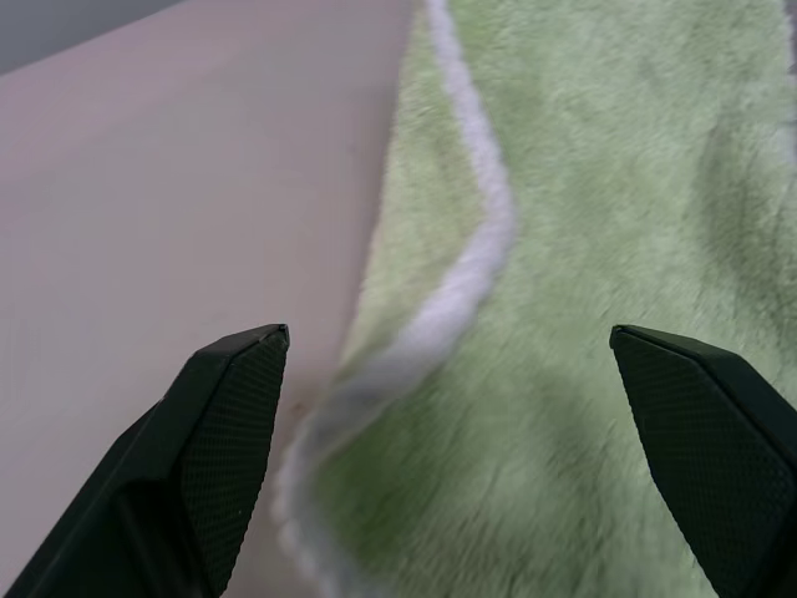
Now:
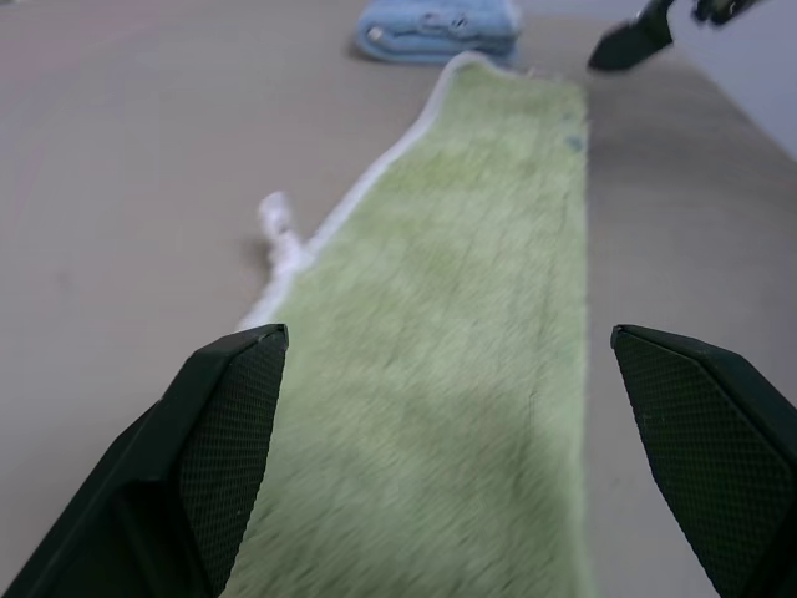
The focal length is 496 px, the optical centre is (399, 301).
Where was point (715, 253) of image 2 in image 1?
out of view
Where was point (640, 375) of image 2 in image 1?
on the gripper
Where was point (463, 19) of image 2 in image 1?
out of view
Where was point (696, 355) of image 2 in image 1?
on the gripper
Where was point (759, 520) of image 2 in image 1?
on the gripper
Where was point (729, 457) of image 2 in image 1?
on the gripper
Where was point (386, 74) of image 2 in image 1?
out of view
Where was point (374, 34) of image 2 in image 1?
out of view
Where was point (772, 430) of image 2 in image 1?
on the gripper
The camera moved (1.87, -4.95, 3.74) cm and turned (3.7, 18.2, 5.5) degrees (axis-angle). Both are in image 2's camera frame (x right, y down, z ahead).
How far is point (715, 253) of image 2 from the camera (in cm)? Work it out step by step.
Match in image 1: out of view, so can't triangulate
Estimated depth ≈ 23.4 cm
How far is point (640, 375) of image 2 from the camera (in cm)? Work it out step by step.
Match in image 1: it moves with the camera, so can't triangulate
Estimated depth ≈ 9.3 cm
